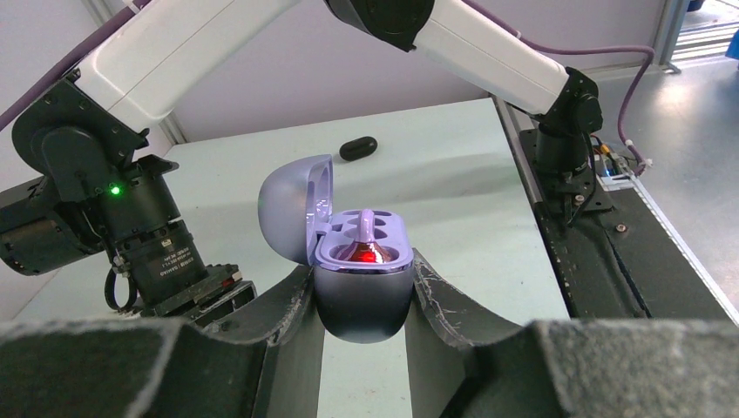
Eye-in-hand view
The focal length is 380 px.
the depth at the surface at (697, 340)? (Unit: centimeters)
3.4cm
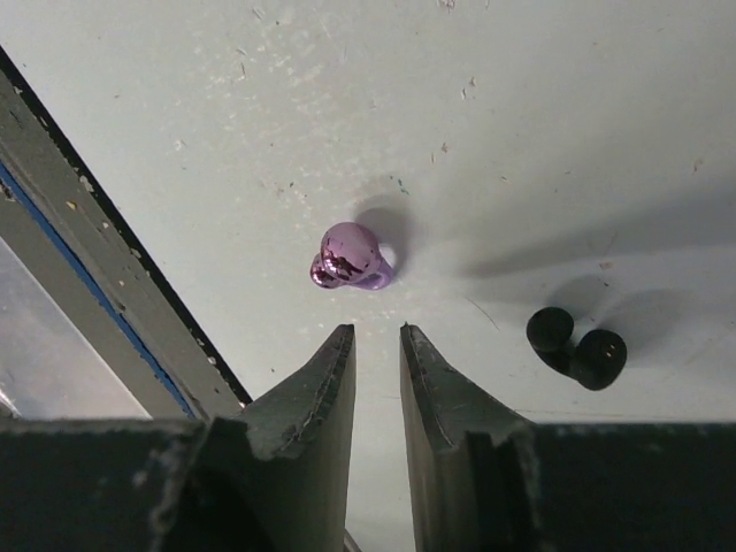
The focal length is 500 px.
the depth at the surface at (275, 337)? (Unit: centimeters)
22.0cm
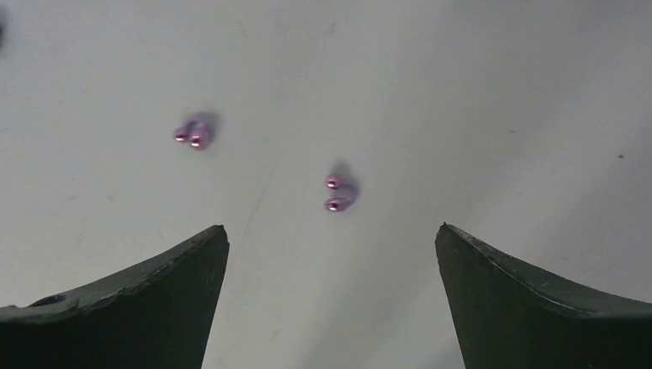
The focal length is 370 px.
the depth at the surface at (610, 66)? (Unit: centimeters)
25.0cm
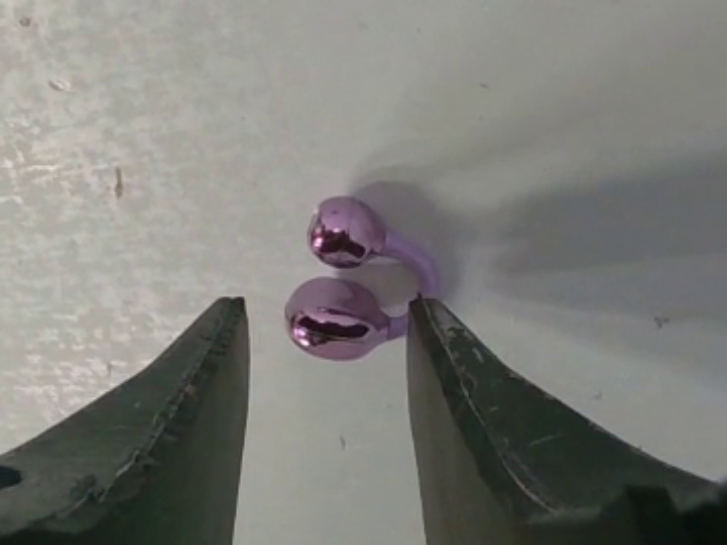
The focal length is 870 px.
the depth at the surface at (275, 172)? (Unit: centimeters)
16.0cm
